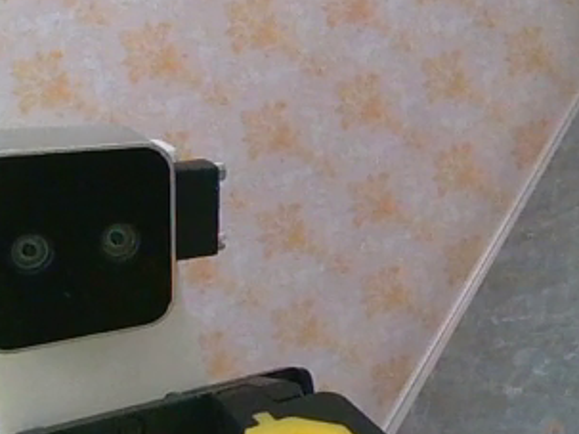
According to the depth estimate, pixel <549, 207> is 64 centimeters from the camera.
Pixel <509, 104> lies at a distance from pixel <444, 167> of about 10 centimeters.
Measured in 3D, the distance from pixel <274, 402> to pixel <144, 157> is 6 centimeters.
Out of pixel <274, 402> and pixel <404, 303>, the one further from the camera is pixel <404, 303>.
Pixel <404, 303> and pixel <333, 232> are 11 centimeters apart.
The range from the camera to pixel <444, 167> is 75 centimeters.
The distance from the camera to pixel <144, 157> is 16 centimeters.
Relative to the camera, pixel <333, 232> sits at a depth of 72 centimeters.
